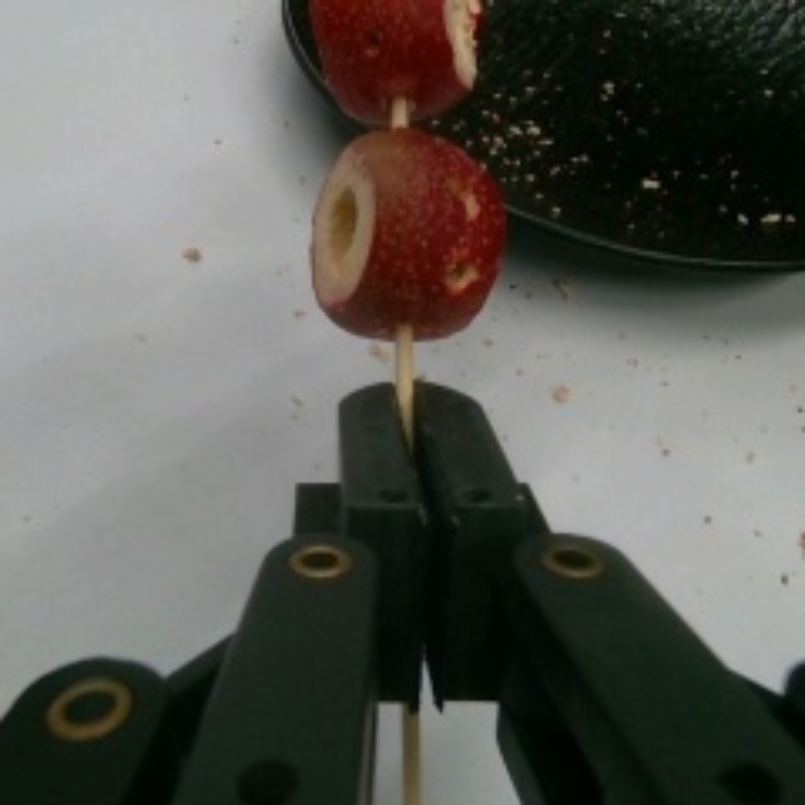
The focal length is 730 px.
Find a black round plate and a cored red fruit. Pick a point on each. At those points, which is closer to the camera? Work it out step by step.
Black round plate: pixel (702, 132), depth ≈ 23.1 cm
Cored red fruit: pixel (410, 212), depth ≈ 8.1 cm
Depths: 8.1 < 23.1
Closer: cored red fruit
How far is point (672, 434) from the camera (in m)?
0.170
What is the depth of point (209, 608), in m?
0.134
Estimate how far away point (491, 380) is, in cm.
17.3
